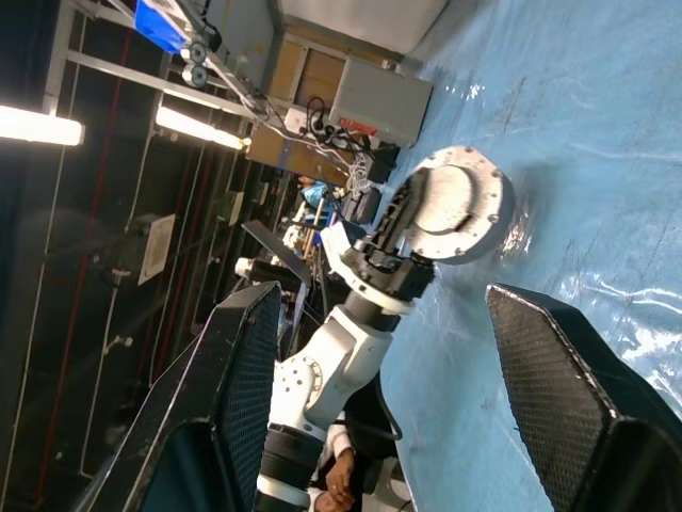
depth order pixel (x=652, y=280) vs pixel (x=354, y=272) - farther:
Pixel (x=354, y=272).
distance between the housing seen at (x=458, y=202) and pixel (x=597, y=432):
275 millimetres.
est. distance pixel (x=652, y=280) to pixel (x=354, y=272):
216 millimetres.
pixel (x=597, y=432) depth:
62 millimetres.
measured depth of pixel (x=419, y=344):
476 millimetres.
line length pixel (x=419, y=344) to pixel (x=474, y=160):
225 millimetres.
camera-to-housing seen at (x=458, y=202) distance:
322 millimetres.
